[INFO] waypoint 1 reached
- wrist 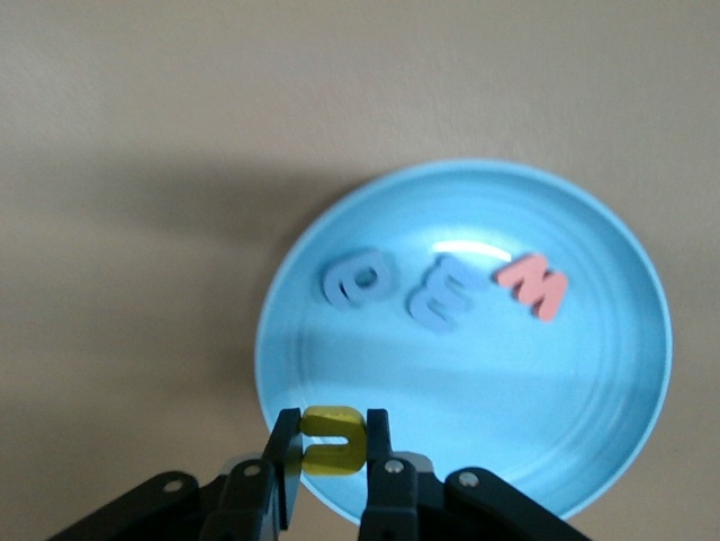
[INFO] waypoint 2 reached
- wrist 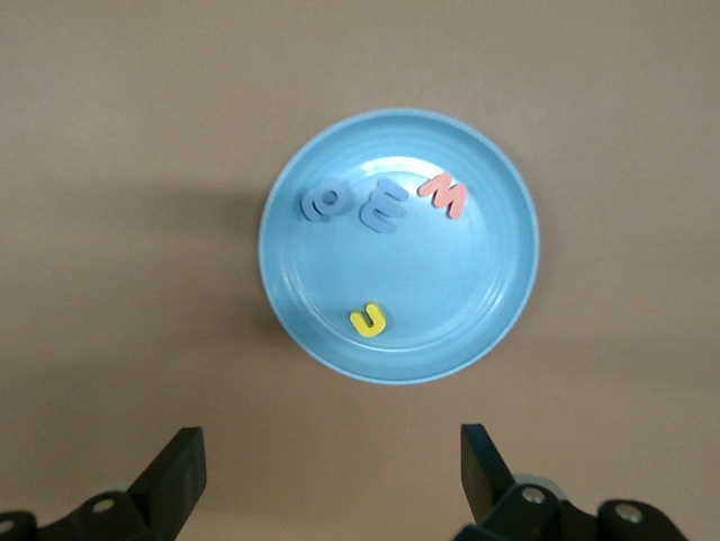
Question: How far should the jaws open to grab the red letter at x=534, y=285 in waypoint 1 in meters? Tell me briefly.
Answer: It's about 0.023 m across.

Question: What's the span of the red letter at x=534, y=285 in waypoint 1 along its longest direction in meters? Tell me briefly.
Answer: 0.032 m or so.

